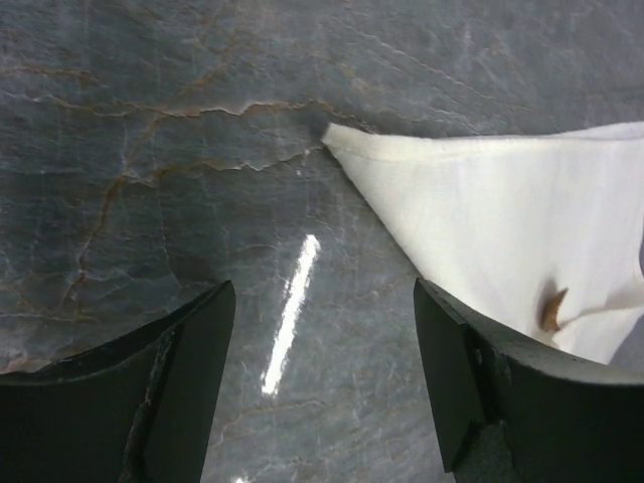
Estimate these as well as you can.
[INFO] estimated 3D distance, pixel (357, 345) to pixel (154, 444): 13.7 centimeters
[INFO] pixel (121, 160) depth value: 12.6 centimeters
[INFO] sensor-to-pixel (357, 345) distance: 20.9 centimeters
